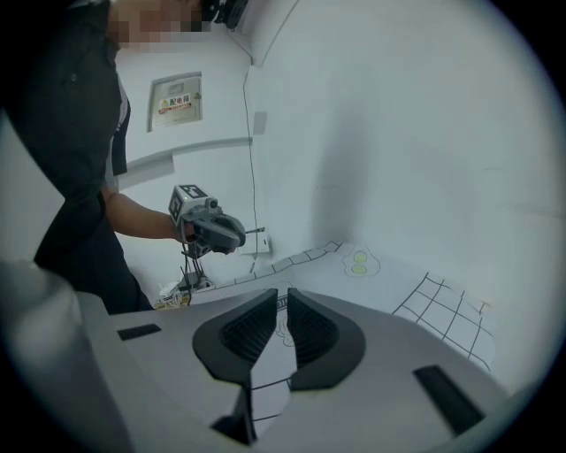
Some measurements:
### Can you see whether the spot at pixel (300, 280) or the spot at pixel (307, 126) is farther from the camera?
The spot at pixel (307, 126)

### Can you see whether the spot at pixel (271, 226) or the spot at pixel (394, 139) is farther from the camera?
The spot at pixel (271, 226)

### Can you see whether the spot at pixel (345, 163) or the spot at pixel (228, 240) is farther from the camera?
The spot at pixel (345, 163)

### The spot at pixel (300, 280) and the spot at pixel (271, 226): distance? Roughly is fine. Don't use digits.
Thirty-six inches

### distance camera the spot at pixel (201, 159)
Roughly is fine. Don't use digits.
Thirty-seven inches

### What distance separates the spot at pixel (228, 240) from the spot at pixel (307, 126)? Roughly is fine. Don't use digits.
Twenty-six inches

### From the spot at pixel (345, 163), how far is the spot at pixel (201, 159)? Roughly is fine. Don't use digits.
Forty-three inches

